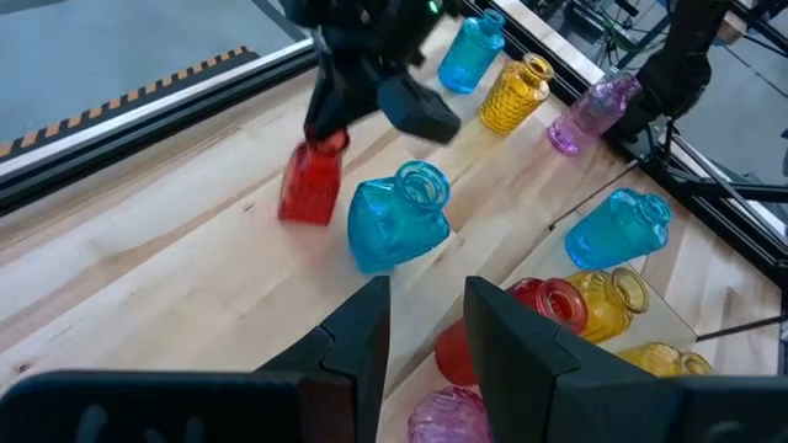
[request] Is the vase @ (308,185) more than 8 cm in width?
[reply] No
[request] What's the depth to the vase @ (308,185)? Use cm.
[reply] 35.4 cm
